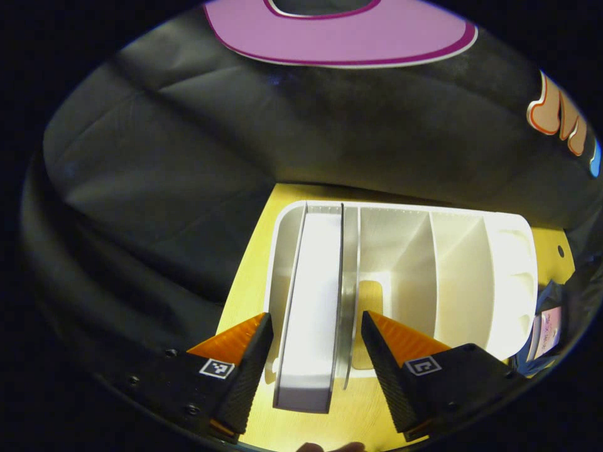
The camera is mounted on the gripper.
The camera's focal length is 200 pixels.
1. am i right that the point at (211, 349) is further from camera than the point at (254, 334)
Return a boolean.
False
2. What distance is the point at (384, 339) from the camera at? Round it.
4 inches
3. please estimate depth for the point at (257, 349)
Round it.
4 inches
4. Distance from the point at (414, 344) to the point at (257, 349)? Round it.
3 inches
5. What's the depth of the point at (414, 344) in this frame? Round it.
3 inches
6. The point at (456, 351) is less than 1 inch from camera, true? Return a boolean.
False
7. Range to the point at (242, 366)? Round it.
3 inches
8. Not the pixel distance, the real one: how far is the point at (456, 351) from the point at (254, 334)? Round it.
5 inches
